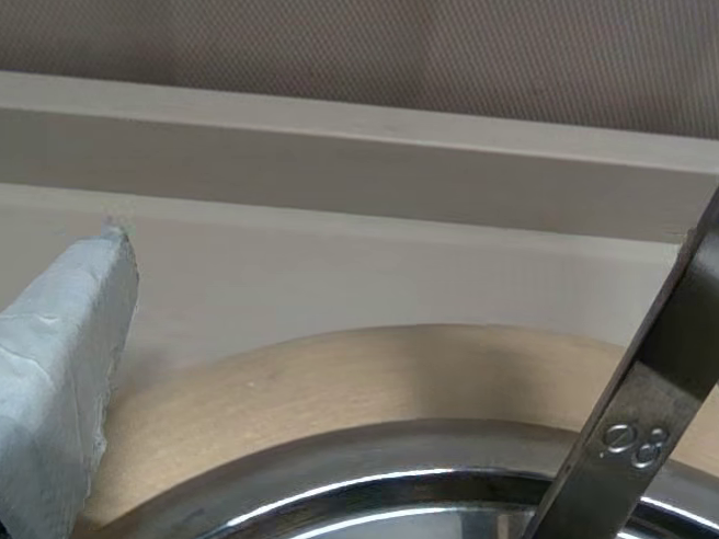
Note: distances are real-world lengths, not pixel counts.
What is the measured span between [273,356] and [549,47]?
0.116 metres

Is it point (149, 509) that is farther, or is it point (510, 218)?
point (510, 218)

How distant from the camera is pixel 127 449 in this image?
15.4 centimetres

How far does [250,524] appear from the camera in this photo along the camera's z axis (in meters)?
0.146

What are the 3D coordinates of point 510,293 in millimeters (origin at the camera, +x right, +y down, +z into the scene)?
(44, 7, 208)

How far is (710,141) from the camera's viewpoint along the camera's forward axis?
0.709 ft

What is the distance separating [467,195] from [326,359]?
72 millimetres

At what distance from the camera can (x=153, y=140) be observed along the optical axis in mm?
208

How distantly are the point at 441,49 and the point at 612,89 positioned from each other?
2.06 inches

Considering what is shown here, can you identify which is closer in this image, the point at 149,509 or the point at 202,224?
the point at 149,509

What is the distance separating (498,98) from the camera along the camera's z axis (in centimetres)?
21.7

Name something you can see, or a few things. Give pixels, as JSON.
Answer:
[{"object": "ring", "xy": [357, 377]}]

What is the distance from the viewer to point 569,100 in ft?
0.710

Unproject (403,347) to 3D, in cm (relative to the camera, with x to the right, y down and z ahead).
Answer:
(1.1, 2.0, 18.1)

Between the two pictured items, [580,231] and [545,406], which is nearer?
[545,406]

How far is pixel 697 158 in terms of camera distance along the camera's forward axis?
8.29 inches

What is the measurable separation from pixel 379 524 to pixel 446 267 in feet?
0.275

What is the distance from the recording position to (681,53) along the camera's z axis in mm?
202
